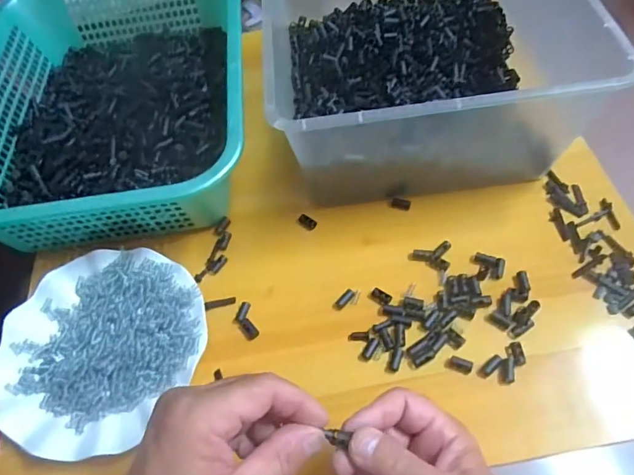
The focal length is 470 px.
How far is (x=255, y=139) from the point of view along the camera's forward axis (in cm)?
53.2

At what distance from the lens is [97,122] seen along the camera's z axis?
0.520 meters

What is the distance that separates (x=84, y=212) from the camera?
43.1 cm

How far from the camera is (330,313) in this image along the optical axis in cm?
43.3

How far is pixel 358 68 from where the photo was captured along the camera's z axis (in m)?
0.525

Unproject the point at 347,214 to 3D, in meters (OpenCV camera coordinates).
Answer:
(0.032, -0.023, 0.485)

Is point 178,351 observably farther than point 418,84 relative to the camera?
No

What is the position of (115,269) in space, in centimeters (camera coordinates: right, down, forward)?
(-19.1, 3.0, 45.3)

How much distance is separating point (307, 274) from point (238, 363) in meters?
0.104

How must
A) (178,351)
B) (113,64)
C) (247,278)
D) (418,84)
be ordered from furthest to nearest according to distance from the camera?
(113,64) > (418,84) > (247,278) > (178,351)

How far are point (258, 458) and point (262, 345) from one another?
0.589 feet

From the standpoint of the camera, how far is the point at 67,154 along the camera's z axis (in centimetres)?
49.1

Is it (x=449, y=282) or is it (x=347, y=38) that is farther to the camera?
(x=347, y=38)

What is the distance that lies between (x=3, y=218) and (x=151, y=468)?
0.308 meters

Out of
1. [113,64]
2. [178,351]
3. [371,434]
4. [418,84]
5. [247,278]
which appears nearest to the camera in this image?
[371,434]

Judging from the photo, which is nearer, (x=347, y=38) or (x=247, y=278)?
(x=247, y=278)

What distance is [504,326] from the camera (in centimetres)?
41.0

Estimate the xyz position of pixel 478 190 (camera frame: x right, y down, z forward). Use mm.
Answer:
(170, -49, 498)

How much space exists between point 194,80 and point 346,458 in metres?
0.446

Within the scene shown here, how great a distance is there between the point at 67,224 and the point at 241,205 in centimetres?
16.6

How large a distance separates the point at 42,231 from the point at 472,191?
16.87 inches

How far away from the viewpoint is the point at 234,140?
0.428 m

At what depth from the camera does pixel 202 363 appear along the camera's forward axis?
40.8 cm
